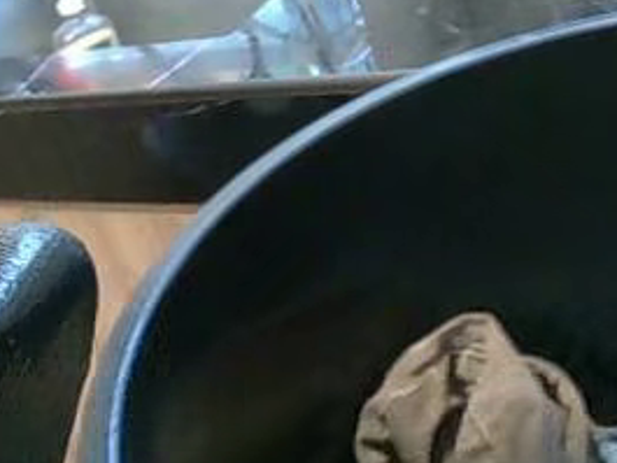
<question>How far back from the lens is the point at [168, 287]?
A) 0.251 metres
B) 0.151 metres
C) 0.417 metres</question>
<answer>A)</answer>
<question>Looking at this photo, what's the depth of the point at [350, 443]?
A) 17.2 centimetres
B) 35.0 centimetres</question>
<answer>B)</answer>
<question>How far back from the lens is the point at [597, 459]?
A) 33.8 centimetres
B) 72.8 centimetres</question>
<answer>A)</answer>
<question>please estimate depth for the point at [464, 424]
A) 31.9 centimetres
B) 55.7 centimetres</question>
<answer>A)</answer>
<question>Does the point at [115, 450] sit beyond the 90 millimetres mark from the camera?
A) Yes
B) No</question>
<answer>A)</answer>
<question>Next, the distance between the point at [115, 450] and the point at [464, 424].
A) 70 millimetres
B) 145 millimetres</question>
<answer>B)</answer>
